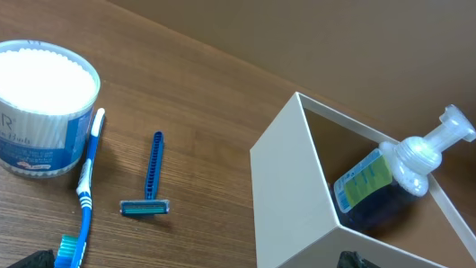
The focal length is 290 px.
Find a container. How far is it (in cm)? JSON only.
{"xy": [36, 138], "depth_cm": 21.3}
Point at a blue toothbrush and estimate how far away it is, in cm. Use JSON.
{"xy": [72, 248], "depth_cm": 21.6}
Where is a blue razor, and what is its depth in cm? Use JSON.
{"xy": [136, 208], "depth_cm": 25.6}
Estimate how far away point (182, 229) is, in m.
0.28
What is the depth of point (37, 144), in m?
0.22
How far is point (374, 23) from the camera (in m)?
0.55
